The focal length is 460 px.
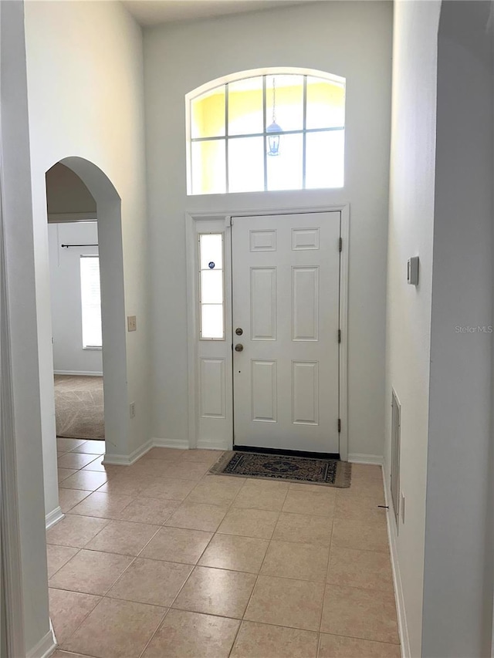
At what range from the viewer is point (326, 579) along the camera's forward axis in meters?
2.24

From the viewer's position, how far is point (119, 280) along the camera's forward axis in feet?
12.0

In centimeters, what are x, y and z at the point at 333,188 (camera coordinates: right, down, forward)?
(68, -111, 364)

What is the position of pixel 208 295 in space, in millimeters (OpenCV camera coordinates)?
(-341, -290, 4023)

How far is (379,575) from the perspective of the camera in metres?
2.28

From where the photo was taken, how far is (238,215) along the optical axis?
385 centimetres

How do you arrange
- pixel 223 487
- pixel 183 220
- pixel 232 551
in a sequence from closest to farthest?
pixel 232 551 < pixel 223 487 < pixel 183 220

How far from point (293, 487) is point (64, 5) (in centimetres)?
351

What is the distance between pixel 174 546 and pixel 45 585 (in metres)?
0.87

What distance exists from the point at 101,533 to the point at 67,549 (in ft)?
0.70

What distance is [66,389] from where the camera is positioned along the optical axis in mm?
6707

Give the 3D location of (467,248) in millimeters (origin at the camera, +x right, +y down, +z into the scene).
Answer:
(591, -218, 1235)

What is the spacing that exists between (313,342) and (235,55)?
243 centimetres

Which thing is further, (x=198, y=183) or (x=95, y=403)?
(x=95, y=403)

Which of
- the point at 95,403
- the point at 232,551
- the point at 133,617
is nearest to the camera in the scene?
the point at 133,617

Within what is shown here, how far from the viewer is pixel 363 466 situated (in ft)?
12.1

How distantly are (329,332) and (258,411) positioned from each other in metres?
0.92

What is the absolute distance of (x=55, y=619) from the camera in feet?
6.51

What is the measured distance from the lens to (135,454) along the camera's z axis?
12.6ft

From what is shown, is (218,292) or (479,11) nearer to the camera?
(479,11)

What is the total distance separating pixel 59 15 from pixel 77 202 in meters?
2.11

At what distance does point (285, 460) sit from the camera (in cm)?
379

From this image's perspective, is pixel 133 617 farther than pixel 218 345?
No
